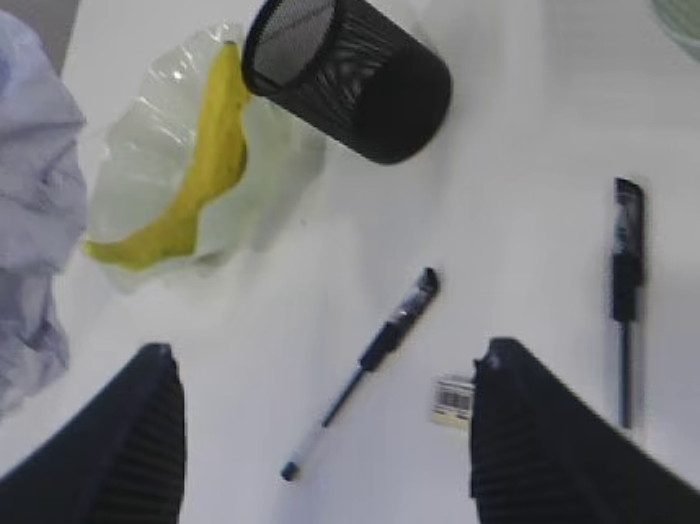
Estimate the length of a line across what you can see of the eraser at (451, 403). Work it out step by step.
Physical size ≈ 2.5 cm
Edge pixels: (449, 426), (455, 376)
Size in pixels = √((455 - 449)² + (426 - 376)²) = 50 px
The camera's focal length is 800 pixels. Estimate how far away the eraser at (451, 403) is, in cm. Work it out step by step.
Depth = focal length × physical size / size in pixels = 800 × 2.5 / 50 = 40.0 cm
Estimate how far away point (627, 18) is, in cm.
42.1
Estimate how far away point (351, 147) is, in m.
0.505
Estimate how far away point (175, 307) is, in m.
0.637
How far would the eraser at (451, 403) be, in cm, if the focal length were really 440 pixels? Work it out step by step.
Depth = focal length × physical size / size in pixels = 440 × 2.5 / 50 = 22.0 cm
